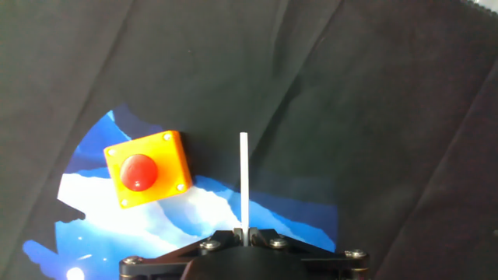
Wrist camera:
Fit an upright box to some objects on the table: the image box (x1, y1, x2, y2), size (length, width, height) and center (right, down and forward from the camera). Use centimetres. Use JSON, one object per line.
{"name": "yellow box red button", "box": [104, 131, 192, 208], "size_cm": [8.3, 7.0, 8.5], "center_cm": [-11.1, 3.2, 40.9]}

